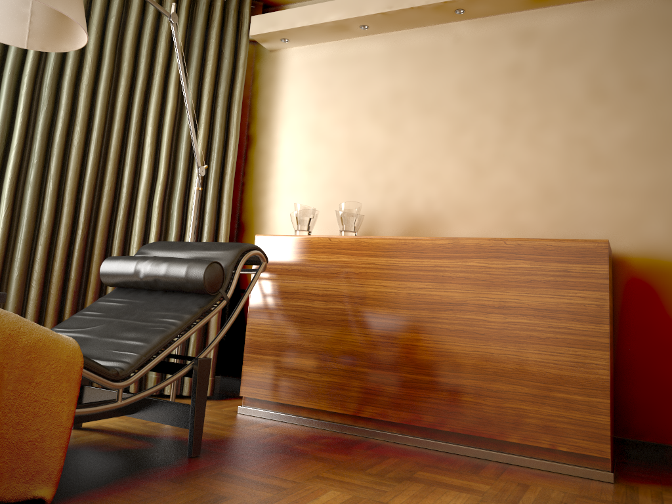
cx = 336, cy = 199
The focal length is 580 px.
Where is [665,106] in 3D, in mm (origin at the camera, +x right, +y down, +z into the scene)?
(1522, -430, 2675)

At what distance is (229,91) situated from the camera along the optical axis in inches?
141

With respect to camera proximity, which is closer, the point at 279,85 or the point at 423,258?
the point at 423,258

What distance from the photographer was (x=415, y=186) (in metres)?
3.16

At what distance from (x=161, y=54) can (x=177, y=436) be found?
2.17 m

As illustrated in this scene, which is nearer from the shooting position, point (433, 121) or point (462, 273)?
point (462, 273)

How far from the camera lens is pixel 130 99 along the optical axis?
3.44 meters

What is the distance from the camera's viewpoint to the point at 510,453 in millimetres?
2310

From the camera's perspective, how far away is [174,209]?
11.0ft

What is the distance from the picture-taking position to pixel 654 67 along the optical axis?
2.73 metres

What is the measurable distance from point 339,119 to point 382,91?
0.30m

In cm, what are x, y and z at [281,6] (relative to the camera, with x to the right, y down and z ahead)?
(-36, -128, 382)

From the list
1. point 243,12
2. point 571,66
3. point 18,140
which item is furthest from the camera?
point 243,12

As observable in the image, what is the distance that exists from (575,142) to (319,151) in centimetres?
143

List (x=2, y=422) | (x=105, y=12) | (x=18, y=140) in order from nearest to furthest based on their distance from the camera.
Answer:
(x=2, y=422) < (x=18, y=140) < (x=105, y=12)

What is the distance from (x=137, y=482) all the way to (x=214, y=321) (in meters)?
1.54

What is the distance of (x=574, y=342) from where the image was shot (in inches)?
88.9

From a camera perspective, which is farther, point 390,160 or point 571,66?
point 390,160

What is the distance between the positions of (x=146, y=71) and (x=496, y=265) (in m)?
2.28

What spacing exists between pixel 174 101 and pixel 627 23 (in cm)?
246

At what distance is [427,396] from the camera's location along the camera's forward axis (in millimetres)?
2471

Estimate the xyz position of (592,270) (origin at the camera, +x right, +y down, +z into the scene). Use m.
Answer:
(1.01, 0.28, 2.28)

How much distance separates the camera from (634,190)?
2665 mm
